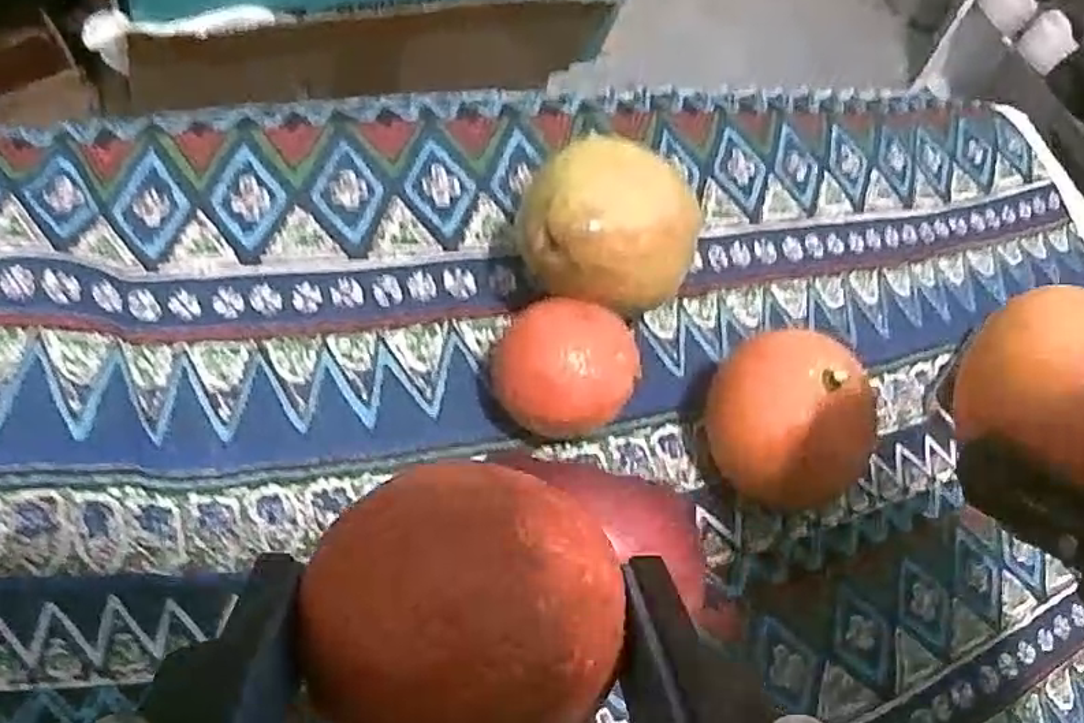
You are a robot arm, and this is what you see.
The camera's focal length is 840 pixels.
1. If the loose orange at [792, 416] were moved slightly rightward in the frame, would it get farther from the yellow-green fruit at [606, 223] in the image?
yes
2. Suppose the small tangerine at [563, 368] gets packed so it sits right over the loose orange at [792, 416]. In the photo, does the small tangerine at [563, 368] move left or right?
right
